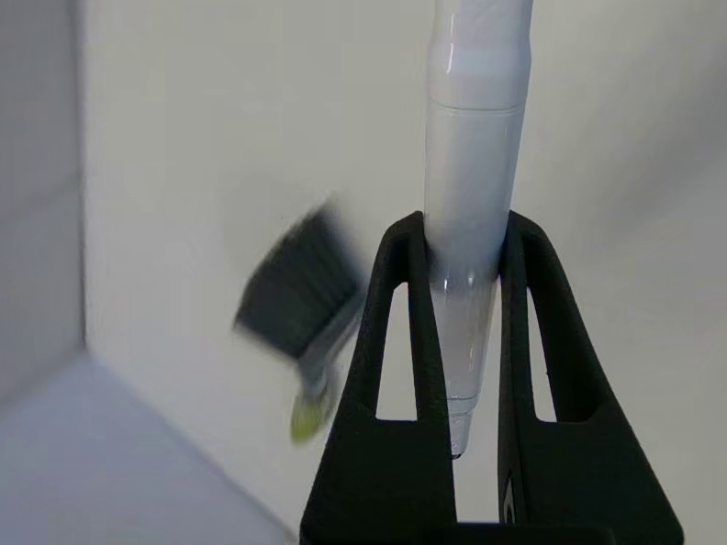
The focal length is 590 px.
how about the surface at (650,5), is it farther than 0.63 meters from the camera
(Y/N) N.
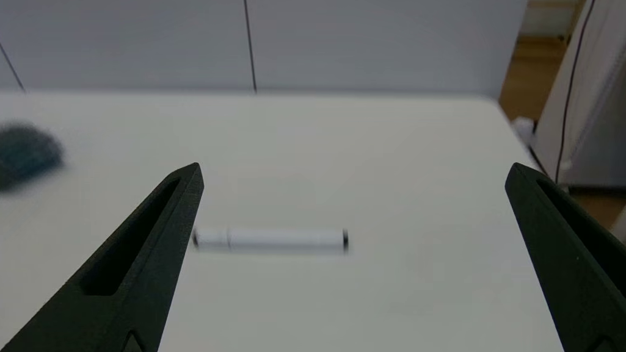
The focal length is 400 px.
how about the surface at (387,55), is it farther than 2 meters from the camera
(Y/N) N.
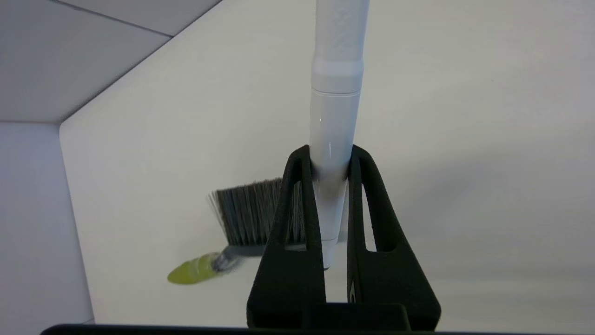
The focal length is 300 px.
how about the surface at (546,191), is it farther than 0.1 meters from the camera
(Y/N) Y.
